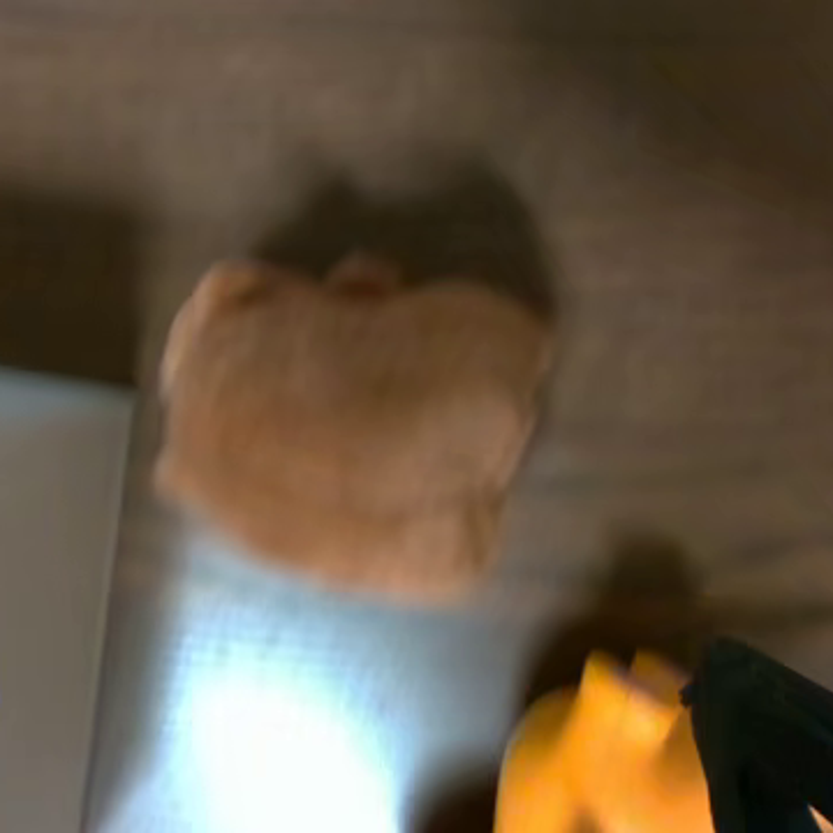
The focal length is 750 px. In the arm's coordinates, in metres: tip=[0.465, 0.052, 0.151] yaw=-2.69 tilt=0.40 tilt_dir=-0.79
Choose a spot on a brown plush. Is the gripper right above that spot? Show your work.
Brown plush: pixel (348, 380)
Spot straight below the gripper: (387, 529)
Gap right in the image: about -0.010 m
Gap up in the image: about 0.038 m
Image right, in the arm's axes = (cos(yaw), sin(yaw)) = (cos(-2.69), sin(-2.69)) = (-0.900, -0.436)
Image up, in the arm's axes = (-sin(yaw), cos(yaw)) = (0.436, -0.900)
Move = gap right * image right + gap up * image up = -0.010 * (-0.900, -0.436) + 0.038 * (0.436, -0.900) = (0.026, -0.030) m
Target = tip + move = (0.465, 0.052) + (0.026, -0.030) = (0.491, 0.022) m
Length of the move = sqrt(0.026^2 + (-0.030)^2) = 0.040 m
Lined up (within 0.02 m)? 0.040 >= 0.02, so no
